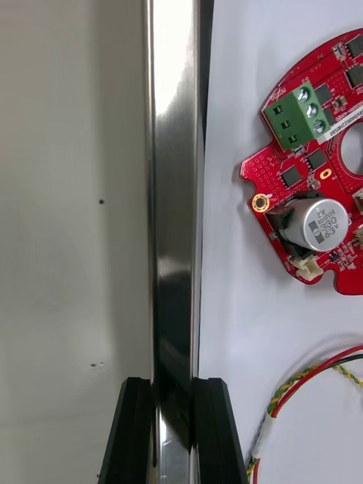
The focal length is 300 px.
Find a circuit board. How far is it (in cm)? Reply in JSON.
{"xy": [302, 174], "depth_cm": 11.5}
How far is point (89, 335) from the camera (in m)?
0.12
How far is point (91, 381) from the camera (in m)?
0.12
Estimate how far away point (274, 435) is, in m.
0.15
